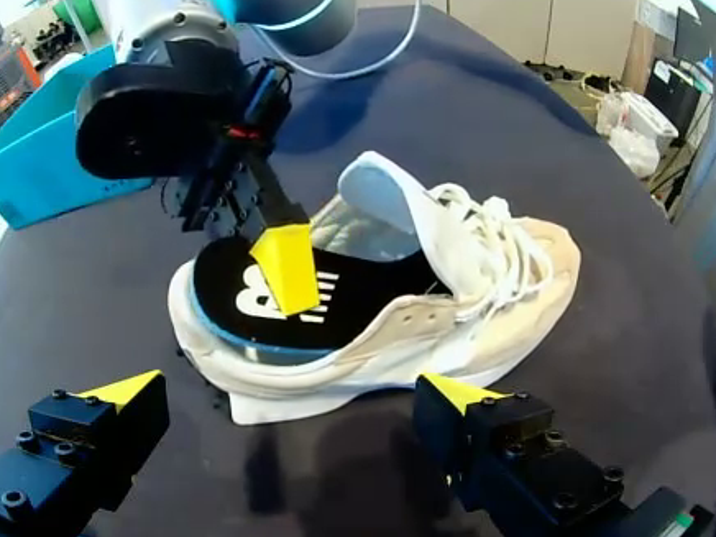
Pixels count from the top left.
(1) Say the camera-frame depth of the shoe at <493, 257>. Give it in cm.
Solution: About 18.8 cm.
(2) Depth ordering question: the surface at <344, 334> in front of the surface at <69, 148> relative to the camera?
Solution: Yep.
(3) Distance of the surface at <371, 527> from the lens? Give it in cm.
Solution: About 18.1 cm.
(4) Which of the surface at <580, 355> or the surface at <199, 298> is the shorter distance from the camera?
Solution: The surface at <199, 298>.
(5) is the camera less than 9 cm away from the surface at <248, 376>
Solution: Nope.
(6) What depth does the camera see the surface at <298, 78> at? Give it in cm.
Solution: About 51.7 cm.
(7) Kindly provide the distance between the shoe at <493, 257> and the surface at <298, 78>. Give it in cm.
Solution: About 48.6 cm.
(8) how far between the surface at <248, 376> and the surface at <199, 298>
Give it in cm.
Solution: About 5.0 cm.
